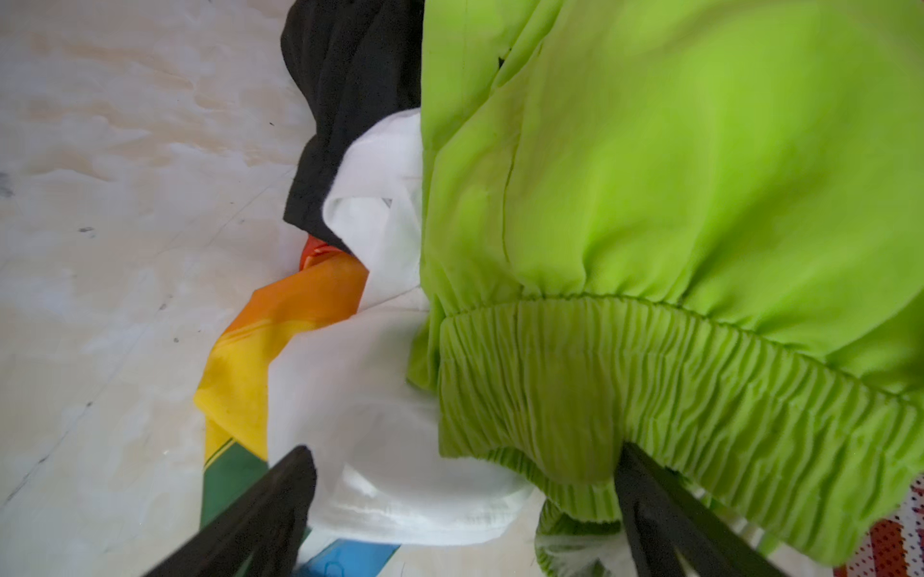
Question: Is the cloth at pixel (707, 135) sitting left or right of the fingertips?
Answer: Right

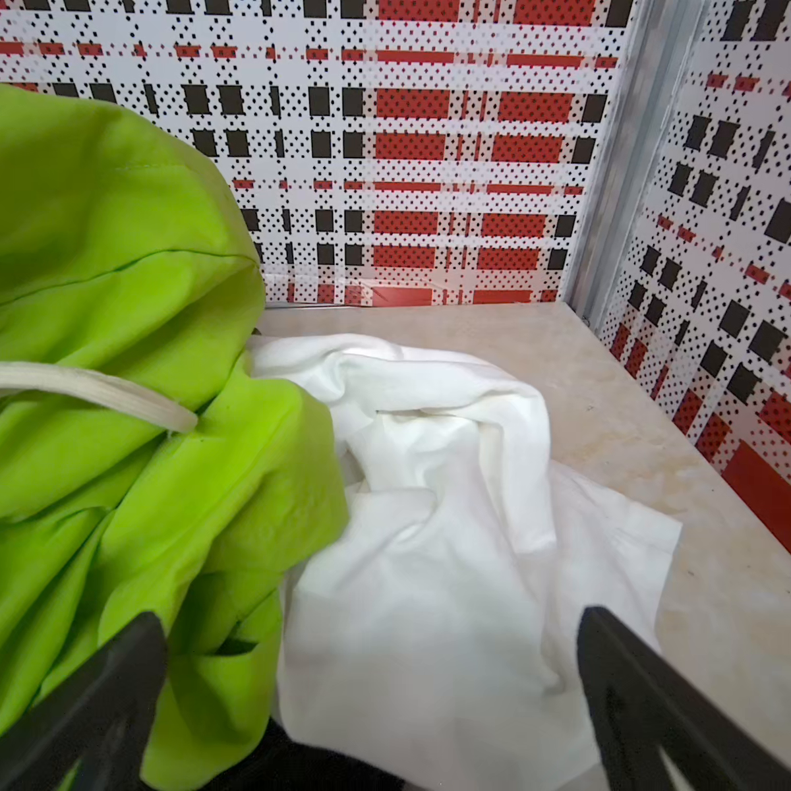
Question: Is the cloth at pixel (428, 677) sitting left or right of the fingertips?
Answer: Right

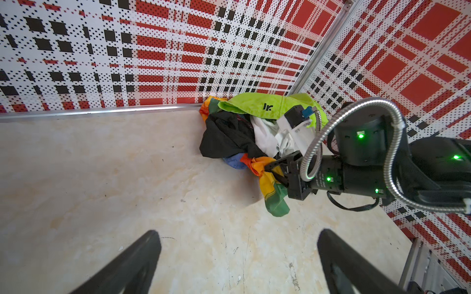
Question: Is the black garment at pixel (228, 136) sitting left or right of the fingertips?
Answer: Left

